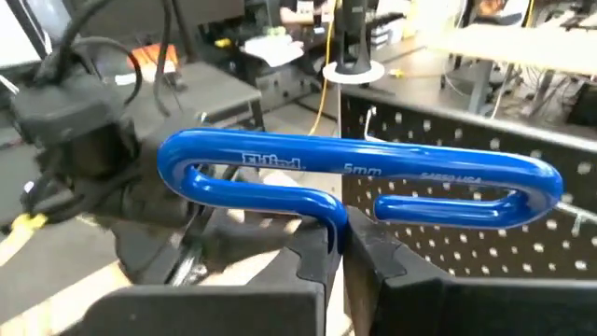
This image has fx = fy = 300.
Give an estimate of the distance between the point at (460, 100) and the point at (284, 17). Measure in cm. Best guess: 183.3 centimetres.
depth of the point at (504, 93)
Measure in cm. I'd say 293.2 centimetres.
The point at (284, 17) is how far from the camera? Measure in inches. 107.7 inches, roughly.
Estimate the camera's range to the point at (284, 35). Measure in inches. About 88.9 inches.
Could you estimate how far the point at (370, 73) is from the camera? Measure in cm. Depth: 192.6 centimetres.
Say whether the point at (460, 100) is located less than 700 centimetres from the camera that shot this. yes
